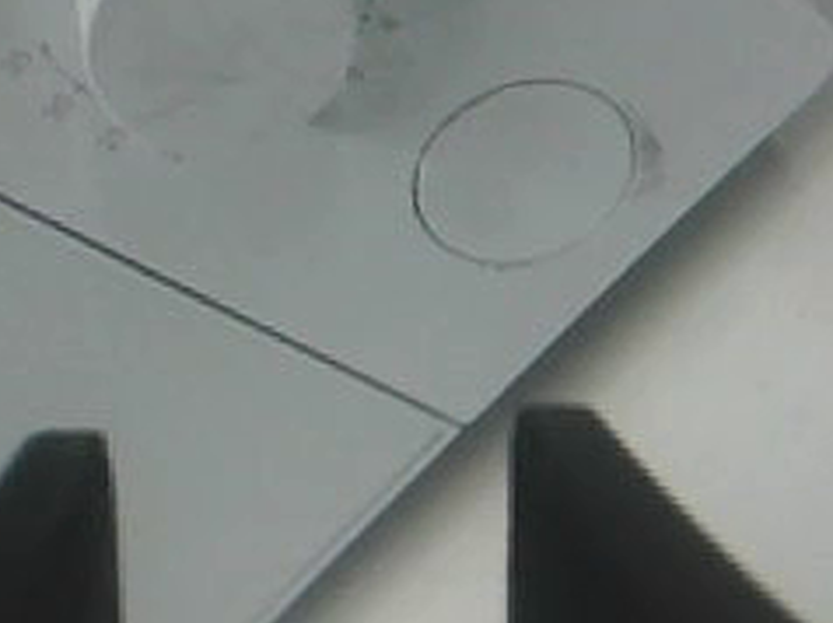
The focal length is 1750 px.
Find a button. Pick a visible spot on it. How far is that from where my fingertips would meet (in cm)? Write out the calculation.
Where the fingertips would meet: at (282, 543), depth ≈ 12.0 cm
Button: at (526, 169), depth ≈ 26.9 cm
Forward = object depth - fingertip depth = 26.9 - 12.0 = 14.9 cm
Right of the fingertips ≈ 3.8 cm
Down from the fingertips ≈ -1.9 cm
Distance = sqrt(forward^2 + right^2 + down^2) = sqrt(14.9^2 + 3.8^2 + (-1.9)^2) = 15.5 cm
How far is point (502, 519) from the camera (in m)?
0.300
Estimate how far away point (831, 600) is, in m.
0.244
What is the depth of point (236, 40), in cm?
22.9
